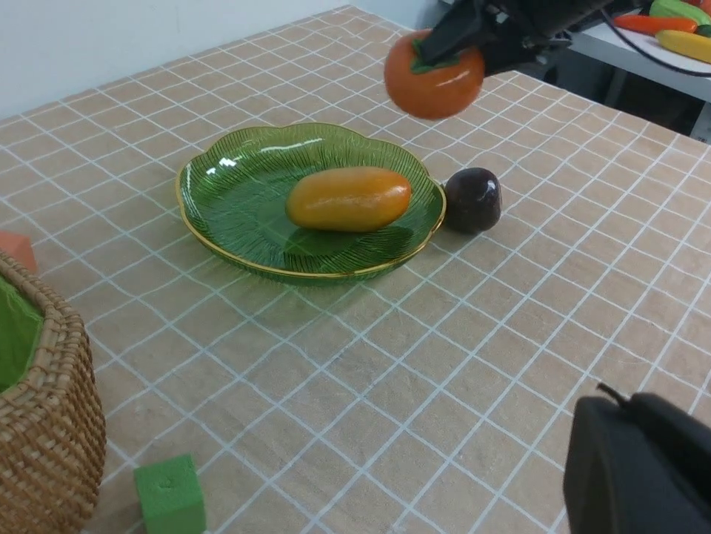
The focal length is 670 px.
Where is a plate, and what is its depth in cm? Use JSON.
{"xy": [236, 180], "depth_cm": 68.0}
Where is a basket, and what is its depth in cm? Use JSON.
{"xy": [2, 475], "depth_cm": 32.5}
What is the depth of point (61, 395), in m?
0.338
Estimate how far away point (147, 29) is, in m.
0.848
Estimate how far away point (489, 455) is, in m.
0.481
